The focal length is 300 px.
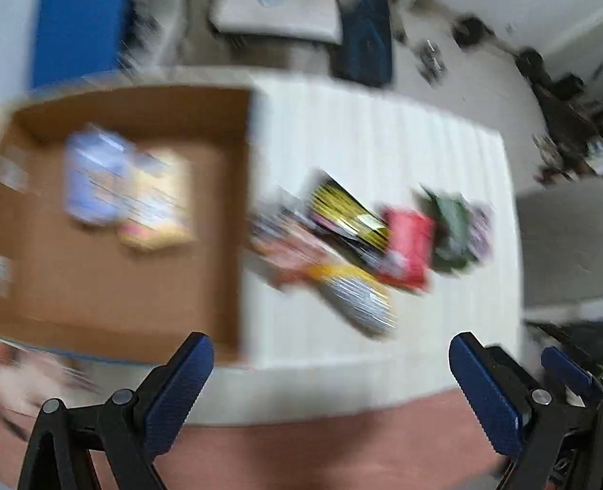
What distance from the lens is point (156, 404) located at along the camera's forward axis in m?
0.068

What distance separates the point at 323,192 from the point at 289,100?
141mm

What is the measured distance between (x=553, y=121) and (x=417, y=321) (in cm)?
266.3

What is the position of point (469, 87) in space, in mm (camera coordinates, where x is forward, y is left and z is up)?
(1466, -1060, 1027)

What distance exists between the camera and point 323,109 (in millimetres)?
378

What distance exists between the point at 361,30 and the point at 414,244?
1314 millimetres

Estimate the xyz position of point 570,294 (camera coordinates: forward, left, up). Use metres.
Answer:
(0.610, -0.820, -0.154)

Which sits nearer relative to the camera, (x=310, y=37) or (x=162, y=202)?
(x=162, y=202)

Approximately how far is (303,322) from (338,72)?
4.007 feet

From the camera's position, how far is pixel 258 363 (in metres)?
0.317

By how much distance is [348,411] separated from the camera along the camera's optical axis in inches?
13.00

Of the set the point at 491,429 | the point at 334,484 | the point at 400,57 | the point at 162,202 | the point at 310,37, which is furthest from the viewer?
the point at 400,57

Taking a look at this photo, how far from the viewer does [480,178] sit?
1.416 ft

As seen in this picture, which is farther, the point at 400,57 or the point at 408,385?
the point at 400,57

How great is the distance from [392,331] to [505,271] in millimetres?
253

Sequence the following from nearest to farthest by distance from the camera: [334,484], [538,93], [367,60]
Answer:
[334,484]
[367,60]
[538,93]

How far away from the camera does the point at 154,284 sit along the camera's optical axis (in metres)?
0.296

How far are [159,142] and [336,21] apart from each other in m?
0.833

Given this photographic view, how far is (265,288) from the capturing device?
1.086 ft

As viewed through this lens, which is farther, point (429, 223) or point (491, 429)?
point (429, 223)

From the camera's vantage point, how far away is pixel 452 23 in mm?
1558

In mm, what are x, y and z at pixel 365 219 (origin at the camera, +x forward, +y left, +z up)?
(348, -78, 31)

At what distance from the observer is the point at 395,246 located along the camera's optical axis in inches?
13.61
